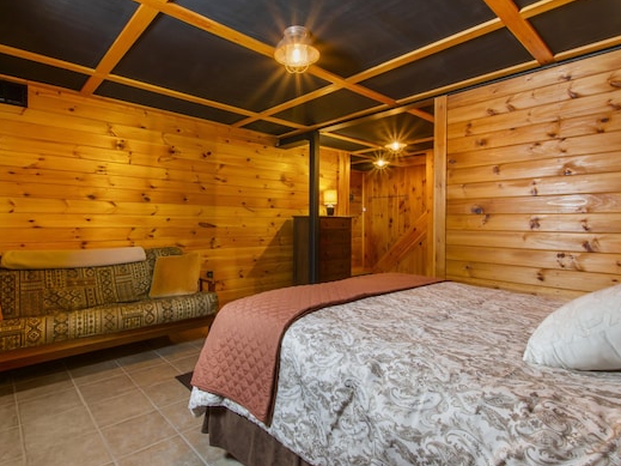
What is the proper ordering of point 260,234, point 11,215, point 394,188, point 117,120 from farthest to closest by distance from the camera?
1. point 394,188
2. point 260,234
3. point 117,120
4. point 11,215

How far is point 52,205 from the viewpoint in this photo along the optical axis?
298 centimetres

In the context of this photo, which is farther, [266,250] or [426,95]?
[266,250]

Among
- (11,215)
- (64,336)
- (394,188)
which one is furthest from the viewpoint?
(394,188)

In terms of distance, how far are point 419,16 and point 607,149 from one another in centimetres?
158

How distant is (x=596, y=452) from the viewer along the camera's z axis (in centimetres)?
77

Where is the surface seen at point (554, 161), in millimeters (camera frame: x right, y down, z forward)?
(1762, -524, 2660)

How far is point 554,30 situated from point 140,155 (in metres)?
3.53

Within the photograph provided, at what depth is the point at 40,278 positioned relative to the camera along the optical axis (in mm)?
2631

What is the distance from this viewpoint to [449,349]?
1213 millimetres

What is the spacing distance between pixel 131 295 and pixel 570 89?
3810mm

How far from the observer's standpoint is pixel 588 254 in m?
2.54

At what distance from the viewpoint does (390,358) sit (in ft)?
3.74

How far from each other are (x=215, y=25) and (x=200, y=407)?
208 centimetres

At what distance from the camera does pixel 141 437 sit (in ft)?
5.86

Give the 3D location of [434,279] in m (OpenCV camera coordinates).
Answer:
(0.88, 0.33, 2.56)

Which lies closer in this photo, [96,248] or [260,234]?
[96,248]

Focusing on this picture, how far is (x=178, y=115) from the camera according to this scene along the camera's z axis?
3.74 m

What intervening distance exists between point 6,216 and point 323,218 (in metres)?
3.29

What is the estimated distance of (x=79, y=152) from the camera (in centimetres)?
311

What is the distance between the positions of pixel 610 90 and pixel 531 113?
0.44 metres

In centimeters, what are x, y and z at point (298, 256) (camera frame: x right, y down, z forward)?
(-18, 33, 484)

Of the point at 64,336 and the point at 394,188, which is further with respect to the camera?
the point at 394,188
